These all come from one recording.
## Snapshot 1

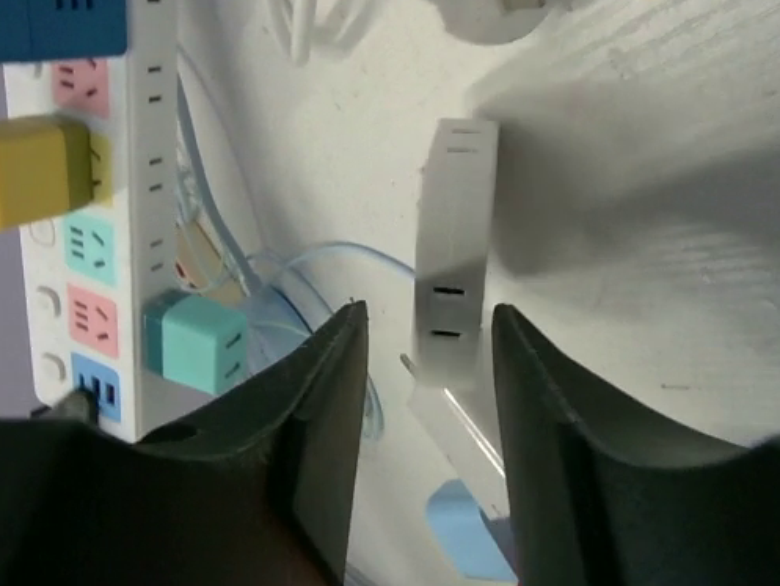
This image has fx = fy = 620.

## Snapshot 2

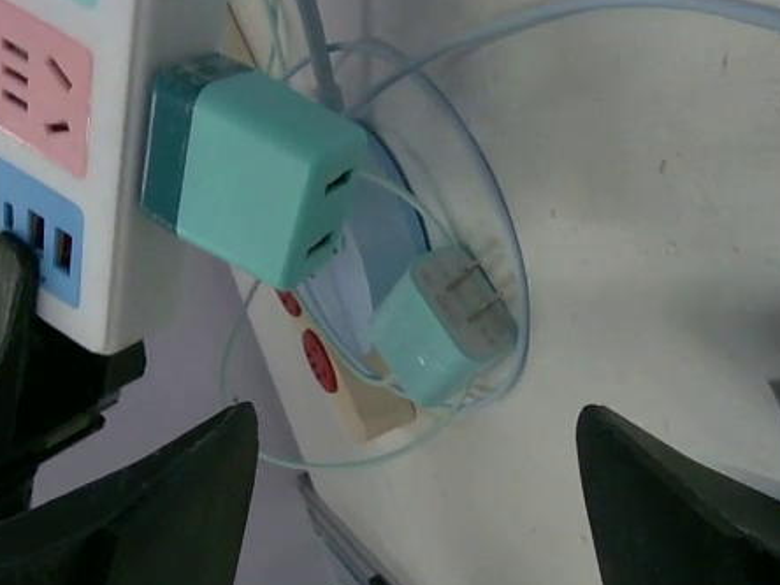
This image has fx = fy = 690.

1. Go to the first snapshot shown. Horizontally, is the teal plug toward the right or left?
Left
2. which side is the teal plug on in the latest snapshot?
Left
